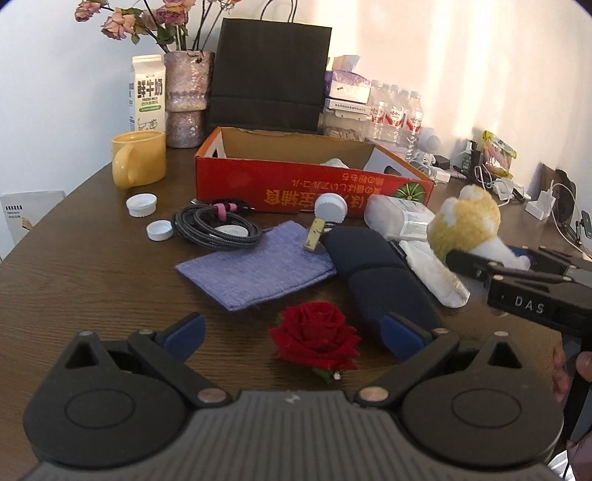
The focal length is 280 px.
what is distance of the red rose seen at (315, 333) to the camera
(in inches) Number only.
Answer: 6.7
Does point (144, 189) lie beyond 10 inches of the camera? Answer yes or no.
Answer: yes
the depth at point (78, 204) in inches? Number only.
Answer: 12.7
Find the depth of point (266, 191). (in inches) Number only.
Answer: 13.3
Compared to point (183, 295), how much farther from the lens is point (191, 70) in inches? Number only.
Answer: 11.0
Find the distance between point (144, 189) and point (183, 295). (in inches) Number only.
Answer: 9.9
